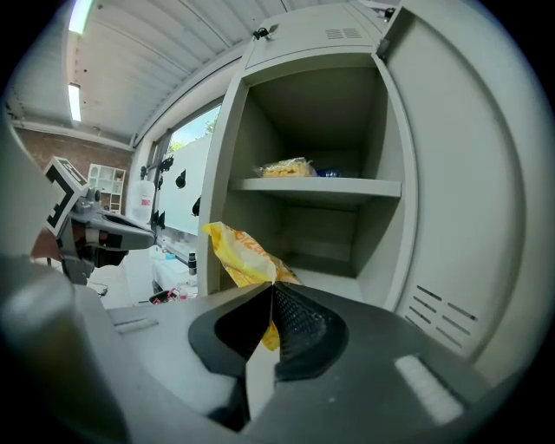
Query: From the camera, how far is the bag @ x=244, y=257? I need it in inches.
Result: In this image, the depth of the bag @ x=244, y=257 is roughly 4.8 inches.
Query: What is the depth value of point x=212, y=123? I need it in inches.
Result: The camera sees point x=212, y=123 at a depth of 51.5 inches.
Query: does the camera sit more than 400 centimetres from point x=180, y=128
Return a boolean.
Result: False
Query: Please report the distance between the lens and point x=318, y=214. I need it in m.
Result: Point x=318, y=214 appears at a camera distance of 0.516 metres.
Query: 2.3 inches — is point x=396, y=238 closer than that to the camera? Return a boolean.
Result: False
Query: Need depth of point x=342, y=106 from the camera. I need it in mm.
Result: The depth of point x=342, y=106 is 237 millimetres.
